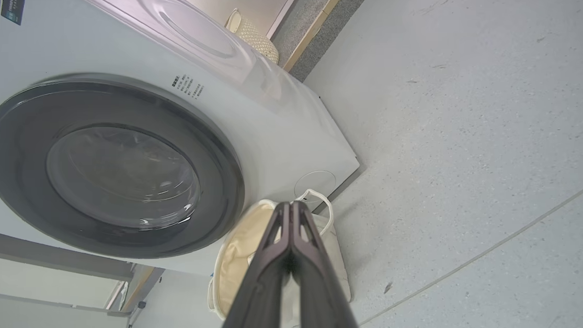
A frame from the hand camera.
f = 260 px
Q1. distance from camera to the spot at (235,259) (metres)?
A1. 0.705 meters

Q2. Taking 0.84 meters as the threshold, is the woven basket at pixel (254,35) beyond it from the camera?
A2. yes

Q3. which one is more distant the spot at (77,100) or the spot at (411,161)
A3. the spot at (411,161)

Q4. Camera-to-spot at (379,132) range (metres)?
A4. 0.683 meters

Q5. Camera-to-spot at (460,208) range (metres)?
A5. 0.447 meters

Q6. In this picture, how far from the camera is the spot at (352,163) (metres)?
A6. 0.642 meters

Q7. What depth would a depth sensor at the camera report for the spot at (398,294) (metres)?
A7. 0.471 meters

Q8. How far does the spot at (235,259) sit from the woven basket at pixel (254,35) (metres)?
A8. 0.866 meters

